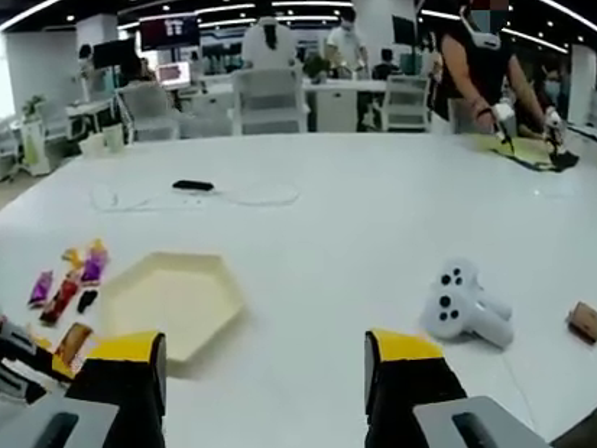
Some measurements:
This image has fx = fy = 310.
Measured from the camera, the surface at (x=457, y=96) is 119 centimetres away.
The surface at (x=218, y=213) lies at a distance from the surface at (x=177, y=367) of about 38 centimetres.
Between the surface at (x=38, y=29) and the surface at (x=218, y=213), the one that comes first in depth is the surface at (x=218, y=213).
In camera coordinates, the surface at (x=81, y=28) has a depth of 400 centimetres.
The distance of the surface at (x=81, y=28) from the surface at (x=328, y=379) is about 696 centimetres.
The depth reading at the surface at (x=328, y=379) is 31 centimetres.
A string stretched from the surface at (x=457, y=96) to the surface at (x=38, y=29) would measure 654 centimetres.
